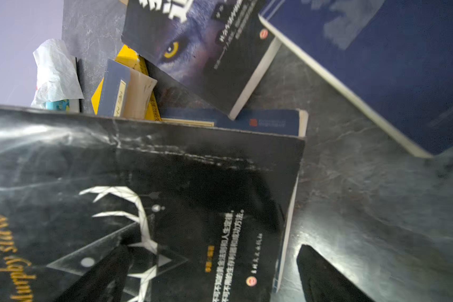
In the left-right direction, how far is the yellow book from the fingers (cm)? A rough figure will do. Leave out the unit. Positive means right. Answer: -12
how much further forward from fingertips to the yellow book
(in cm) A rough figure will do. Leave out the unit. Answer: 23
With respect to the gripper, is the cover seen at (65, 182) located on the left or on the right? Answer: left
Relative to the claw's center line in the wrist camera, how far up or down is the cover seen at (65, 182) (cm)? A rough figure will do. Leave out the unit. Count up as positive. Answer: 4
